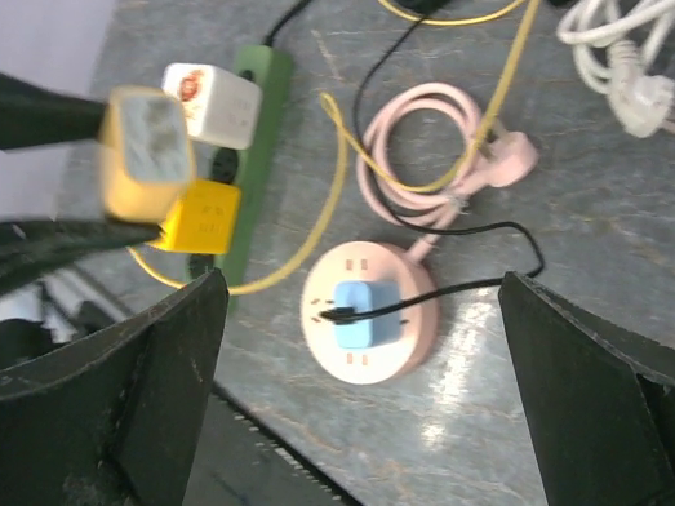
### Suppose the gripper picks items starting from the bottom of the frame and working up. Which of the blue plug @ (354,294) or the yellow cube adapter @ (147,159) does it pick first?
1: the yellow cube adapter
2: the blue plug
2

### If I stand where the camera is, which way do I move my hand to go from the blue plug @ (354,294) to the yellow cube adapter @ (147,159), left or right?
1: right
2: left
2

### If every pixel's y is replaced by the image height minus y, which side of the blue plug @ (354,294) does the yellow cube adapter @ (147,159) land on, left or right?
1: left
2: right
1

